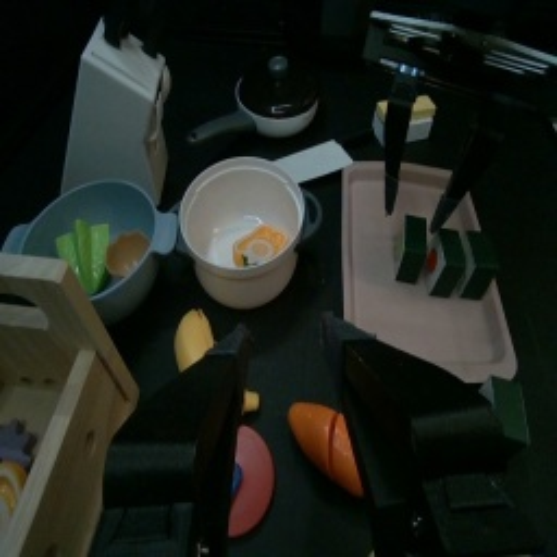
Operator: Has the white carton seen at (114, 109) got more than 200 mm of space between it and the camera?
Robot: yes
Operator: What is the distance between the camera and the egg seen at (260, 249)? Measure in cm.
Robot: Estimated at 36.0 cm.
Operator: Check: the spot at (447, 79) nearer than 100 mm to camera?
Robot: no
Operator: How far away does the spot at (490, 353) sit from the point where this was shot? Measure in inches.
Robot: 12.7 in.
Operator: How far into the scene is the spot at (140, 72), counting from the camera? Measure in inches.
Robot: Depth: 13.9 in.
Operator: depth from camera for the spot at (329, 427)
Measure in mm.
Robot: The camera is 246 mm from the spot at (329, 427).
